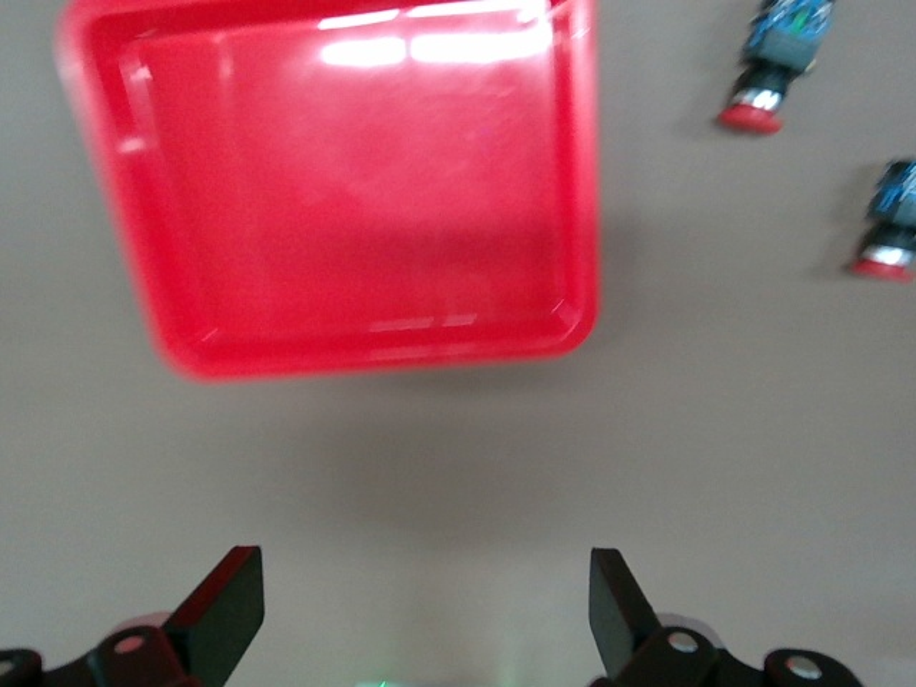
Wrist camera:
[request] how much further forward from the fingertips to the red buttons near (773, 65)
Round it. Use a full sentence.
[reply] The approach-axis offset between the TCP and the red buttons near (773, 65) is 0.20 meters.
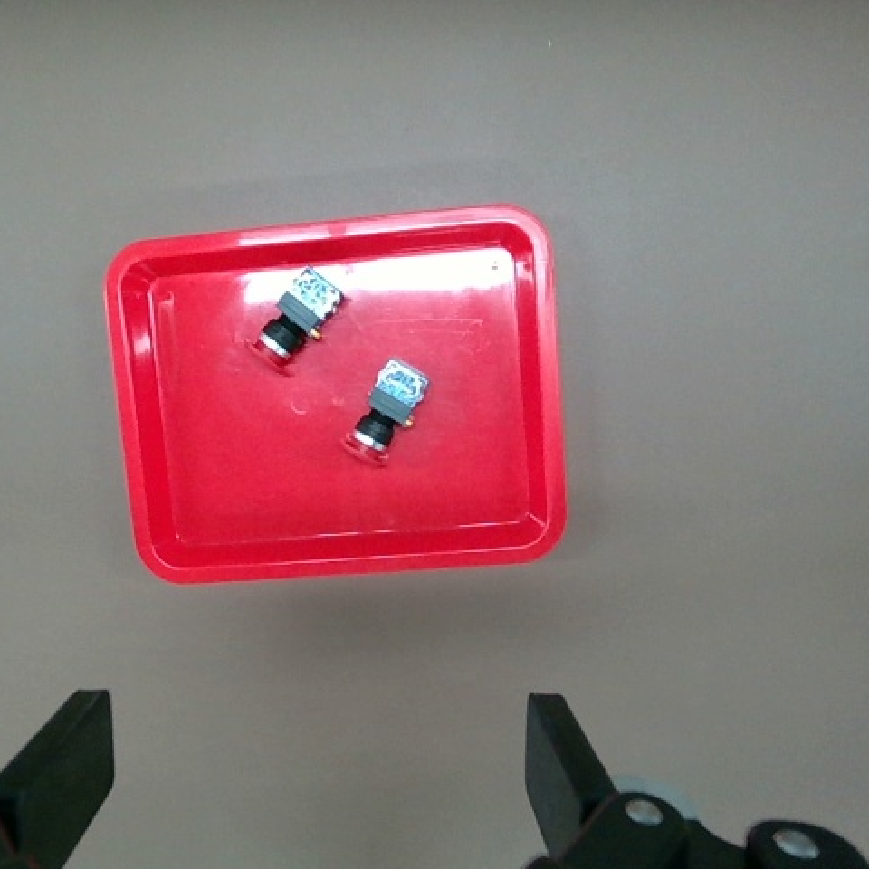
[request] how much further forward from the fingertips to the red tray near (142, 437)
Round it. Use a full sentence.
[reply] The approach-axis offset between the TCP and the red tray near (142, 437) is 0.38 meters.
